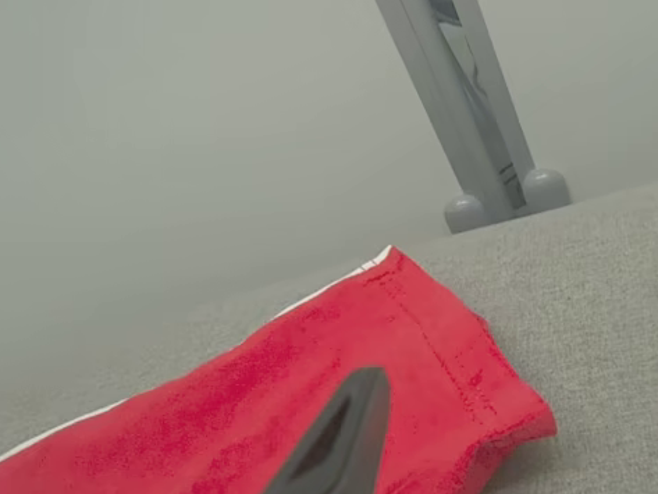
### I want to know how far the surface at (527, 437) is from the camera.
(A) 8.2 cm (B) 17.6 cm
B

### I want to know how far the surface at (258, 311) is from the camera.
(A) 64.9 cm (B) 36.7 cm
B

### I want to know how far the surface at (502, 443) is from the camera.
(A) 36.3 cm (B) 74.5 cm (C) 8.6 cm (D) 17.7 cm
D

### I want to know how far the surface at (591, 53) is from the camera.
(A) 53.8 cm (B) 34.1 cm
A

